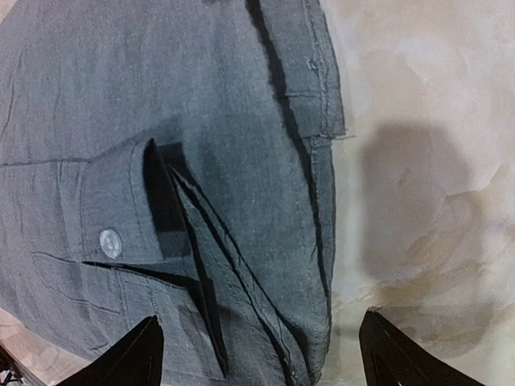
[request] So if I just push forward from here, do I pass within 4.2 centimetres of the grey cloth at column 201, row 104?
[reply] nope
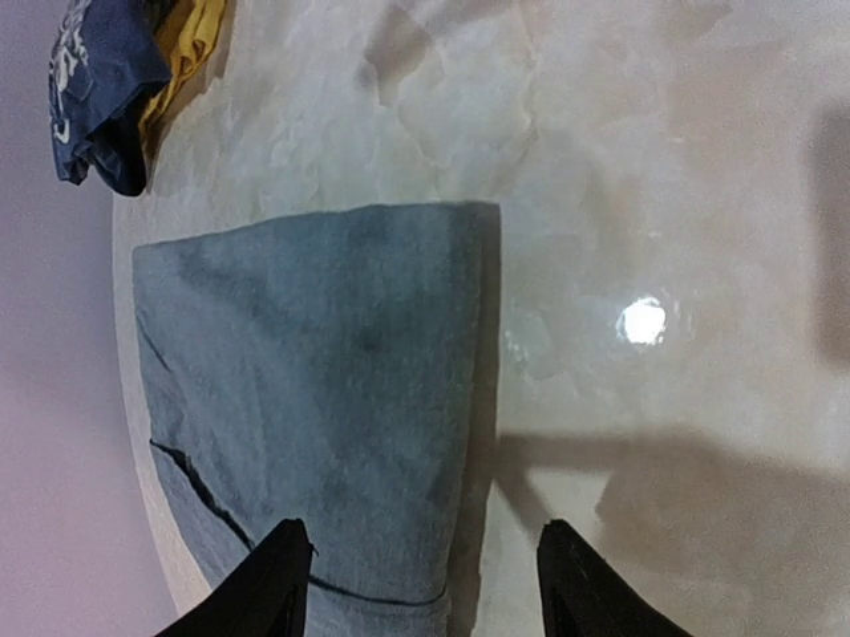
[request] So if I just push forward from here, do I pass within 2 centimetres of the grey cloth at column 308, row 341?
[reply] nope
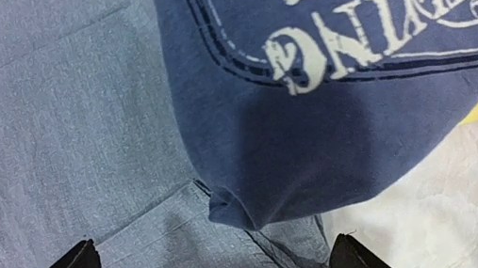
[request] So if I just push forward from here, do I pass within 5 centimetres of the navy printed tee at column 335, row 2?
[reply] nope
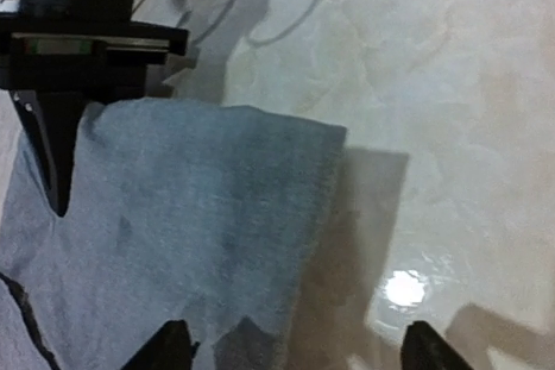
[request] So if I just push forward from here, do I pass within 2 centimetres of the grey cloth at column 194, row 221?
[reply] nope
